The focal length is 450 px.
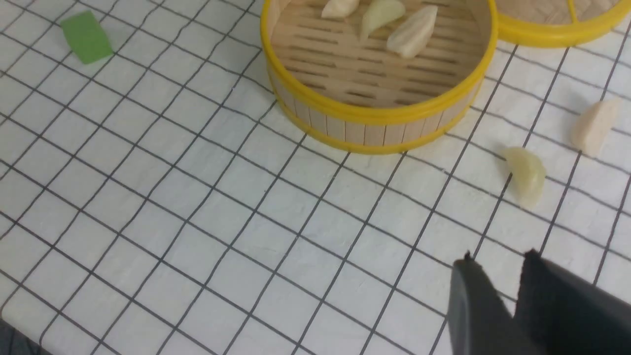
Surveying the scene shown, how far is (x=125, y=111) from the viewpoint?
47.4 cm

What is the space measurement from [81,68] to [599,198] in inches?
21.57

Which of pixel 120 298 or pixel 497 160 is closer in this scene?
pixel 120 298

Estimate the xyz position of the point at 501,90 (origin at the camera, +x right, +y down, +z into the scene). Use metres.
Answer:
(0.182, -0.098, 0.462)

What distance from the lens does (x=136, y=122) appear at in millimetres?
467

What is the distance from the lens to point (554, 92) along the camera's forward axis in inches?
18.01

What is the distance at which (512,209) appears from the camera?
16.10 inches

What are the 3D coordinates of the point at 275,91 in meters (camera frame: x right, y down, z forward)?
(-0.049, -0.095, 0.451)

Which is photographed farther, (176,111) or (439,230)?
(176,111)

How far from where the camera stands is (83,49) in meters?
0.49

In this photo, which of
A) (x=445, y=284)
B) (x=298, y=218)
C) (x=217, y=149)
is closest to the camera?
(x=445, y=284)

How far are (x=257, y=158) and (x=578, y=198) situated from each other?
303 mm

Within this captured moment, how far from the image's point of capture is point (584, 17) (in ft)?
1.54

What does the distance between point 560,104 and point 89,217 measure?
0.47 meters

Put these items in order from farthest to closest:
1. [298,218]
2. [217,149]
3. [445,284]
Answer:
[217,149]
[298,218]
[445,284]

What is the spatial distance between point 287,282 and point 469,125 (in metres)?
0.23

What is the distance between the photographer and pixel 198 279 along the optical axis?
1.301 feet

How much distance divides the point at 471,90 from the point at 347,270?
0.637 feet

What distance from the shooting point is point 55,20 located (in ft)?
1.74

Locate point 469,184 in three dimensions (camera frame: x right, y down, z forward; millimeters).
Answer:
(136, -2, 421)

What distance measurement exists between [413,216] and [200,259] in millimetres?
197

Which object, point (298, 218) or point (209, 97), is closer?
point (298, 218)

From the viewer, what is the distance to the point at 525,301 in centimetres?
10.4
